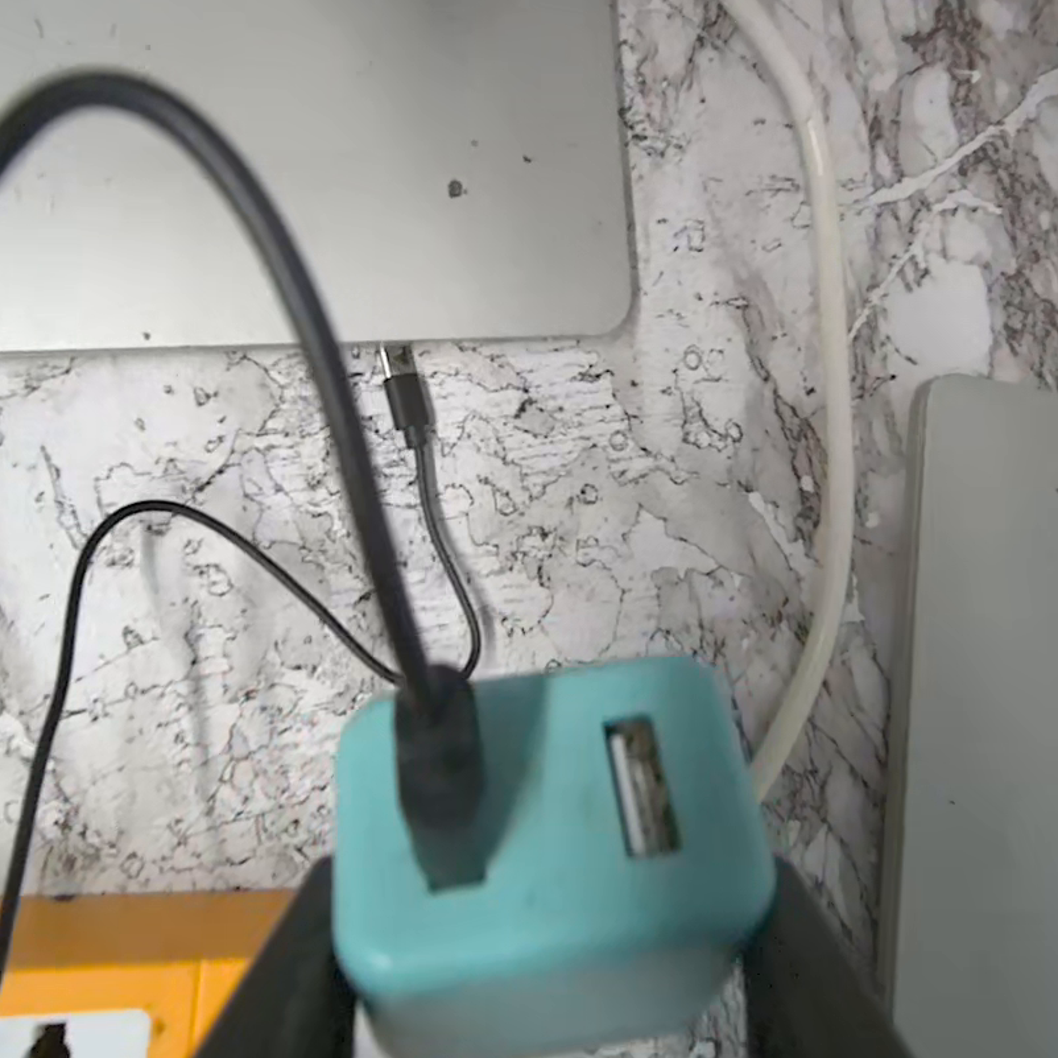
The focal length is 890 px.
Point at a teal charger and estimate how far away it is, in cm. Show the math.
Position in the image: (578, 949)
Endpoints: (332, 901), (762, 826)
Size in pixels = √((762 - 332)² + (901 - 826)²) = 436 px
Real size ≈ 3.8 cm
Depth = focal length × real size / size in pixels = 890 × 3.8 / 436 = 7.8 cm
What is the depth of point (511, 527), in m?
0.230
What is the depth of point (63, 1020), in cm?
16.3
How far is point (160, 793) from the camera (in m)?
0.199
